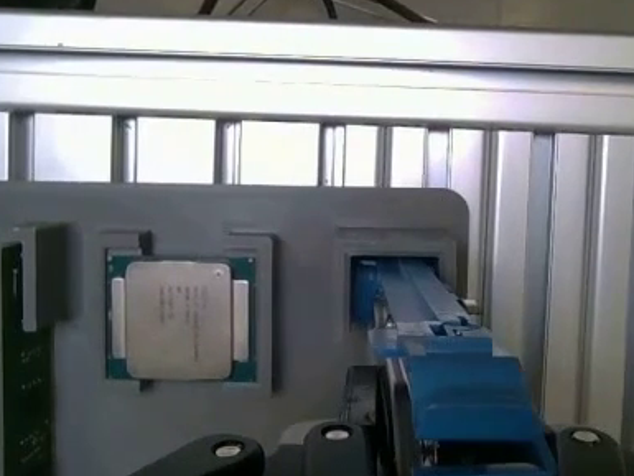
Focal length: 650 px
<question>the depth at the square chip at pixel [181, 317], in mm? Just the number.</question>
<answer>234</answer>
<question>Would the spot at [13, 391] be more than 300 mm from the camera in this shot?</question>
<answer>no</answer>
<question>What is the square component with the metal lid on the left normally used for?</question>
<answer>Processing data in a computer</answer>
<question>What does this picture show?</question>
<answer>A blue and black gripper reaches into a square slot in a grey fixture, which also holds a computer processor, with silver metal rails behind it.</answer>
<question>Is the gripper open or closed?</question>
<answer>Closed or nearly closed</answer>
